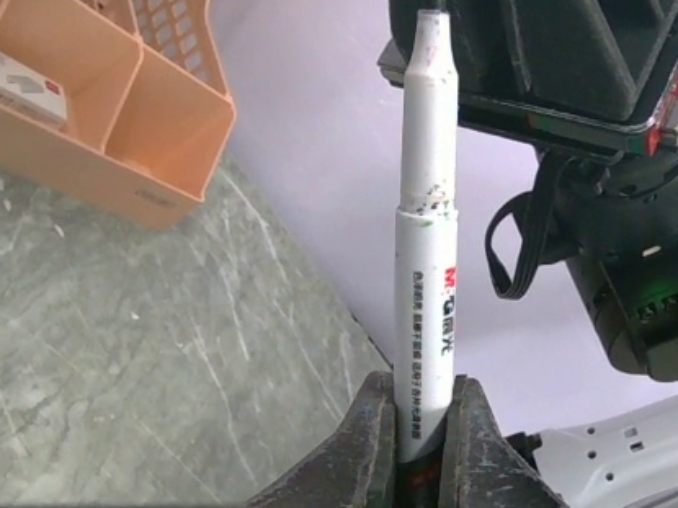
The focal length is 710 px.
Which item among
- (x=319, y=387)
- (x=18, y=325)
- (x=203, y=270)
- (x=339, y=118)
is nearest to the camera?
(x=18, y=325)

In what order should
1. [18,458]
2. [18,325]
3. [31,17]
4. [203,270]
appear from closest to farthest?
[18,458] < [18,325] < [31,17] < [203,270]

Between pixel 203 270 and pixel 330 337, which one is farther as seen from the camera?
pixel 330 337

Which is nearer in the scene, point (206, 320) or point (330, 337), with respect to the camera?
point (206, 320)

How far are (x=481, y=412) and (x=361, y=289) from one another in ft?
2.171

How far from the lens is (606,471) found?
42.9 centimetres

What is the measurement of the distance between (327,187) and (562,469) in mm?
404

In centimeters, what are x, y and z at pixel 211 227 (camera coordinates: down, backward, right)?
(-2.0, -60.5, -10.0)

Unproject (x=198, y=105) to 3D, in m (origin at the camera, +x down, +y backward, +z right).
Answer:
(-0.105, -0.536, -0.096)

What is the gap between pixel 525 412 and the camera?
77.4cm

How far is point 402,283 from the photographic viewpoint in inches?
4.33

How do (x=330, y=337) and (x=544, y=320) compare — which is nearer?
(x=330, y=337)

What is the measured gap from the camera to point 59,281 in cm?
44.2

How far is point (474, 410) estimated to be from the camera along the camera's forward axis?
11.3cm

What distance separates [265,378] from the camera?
0.546m

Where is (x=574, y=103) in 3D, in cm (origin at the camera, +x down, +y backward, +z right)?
(-3.2, -14.5, 4.9)

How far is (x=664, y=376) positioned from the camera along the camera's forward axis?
0.271 meters

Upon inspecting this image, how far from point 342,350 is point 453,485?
58.6cm

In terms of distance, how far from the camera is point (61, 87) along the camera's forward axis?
1.552 ft

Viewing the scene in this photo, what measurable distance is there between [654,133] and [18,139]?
390mm

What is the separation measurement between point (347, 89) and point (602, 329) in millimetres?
479

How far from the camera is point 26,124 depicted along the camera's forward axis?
43.5 cm

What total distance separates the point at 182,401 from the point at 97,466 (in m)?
0.082
